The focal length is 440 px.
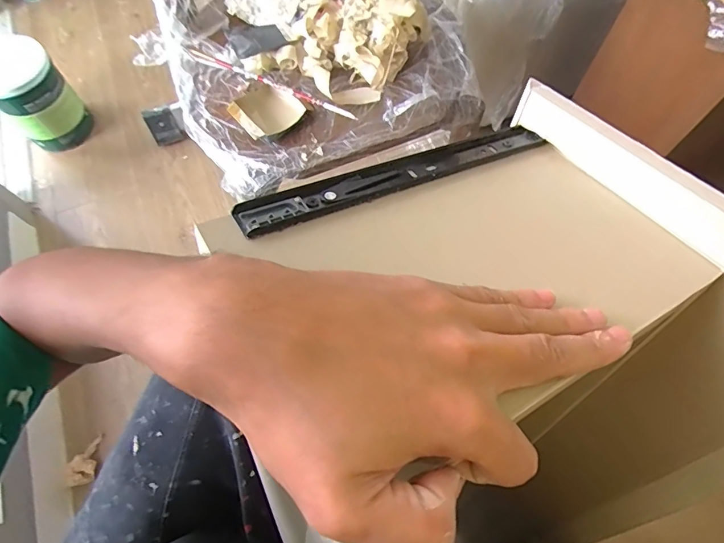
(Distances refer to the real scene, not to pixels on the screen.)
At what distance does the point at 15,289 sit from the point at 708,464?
0.485 m

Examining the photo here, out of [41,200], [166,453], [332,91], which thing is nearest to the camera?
[166,453]

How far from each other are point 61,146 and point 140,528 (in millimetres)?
1100

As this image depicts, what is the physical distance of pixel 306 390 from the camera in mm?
150

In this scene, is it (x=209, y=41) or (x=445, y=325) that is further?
(x=209, y=41)

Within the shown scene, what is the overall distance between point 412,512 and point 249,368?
72 mm

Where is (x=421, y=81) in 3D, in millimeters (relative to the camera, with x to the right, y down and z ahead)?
(90, -288, 661)

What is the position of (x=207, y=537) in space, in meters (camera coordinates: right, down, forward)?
(-0.165, 0.283, 0.466)

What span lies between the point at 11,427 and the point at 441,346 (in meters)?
0.266

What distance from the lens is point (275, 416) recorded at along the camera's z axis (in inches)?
5.85

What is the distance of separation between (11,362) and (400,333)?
0.247 meters

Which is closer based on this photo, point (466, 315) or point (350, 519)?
point (350, 519)

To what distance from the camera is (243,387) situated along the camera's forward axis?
0.151 metres

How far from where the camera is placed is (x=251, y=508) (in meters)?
0.462

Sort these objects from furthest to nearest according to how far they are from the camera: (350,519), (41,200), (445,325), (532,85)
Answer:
(41,200), (532,85), (445,325), (350,519)

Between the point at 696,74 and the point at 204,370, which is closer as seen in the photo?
the point at 204,370

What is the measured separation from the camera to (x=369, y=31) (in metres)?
0.633

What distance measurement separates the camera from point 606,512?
0.412 meters

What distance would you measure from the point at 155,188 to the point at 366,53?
0.763m

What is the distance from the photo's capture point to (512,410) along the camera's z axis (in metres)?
0.191

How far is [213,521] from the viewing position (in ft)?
1.531

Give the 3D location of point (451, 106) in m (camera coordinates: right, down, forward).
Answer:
(0.133, -0.247, 0.653)

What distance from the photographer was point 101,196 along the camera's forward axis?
3.670 ft
